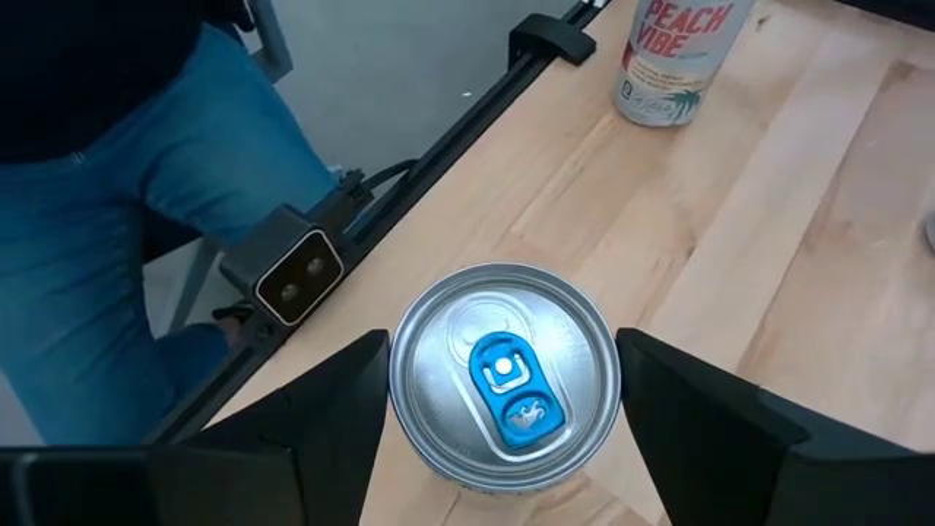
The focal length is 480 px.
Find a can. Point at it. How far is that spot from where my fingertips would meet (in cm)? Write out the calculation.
Where the fingertips would meet: at (510, 346), depth ≈ 10.9 cm
Can: at (504, 363), depth ≈ 10.3 cm
Forward = object depth − fingertip depth = 10.3 − 10.9 = -0.6 cm
Right of the fingertips ≈ -0.2 cm
Down from the fingertips ≈ 0.3 cm
Total distance = √(forward² + right² + down²) = √((-0.6)² + (-0.2)² + 0.3²) = 0.7 cm
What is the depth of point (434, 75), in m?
1.479
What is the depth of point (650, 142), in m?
0.305
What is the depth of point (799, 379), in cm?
23.3
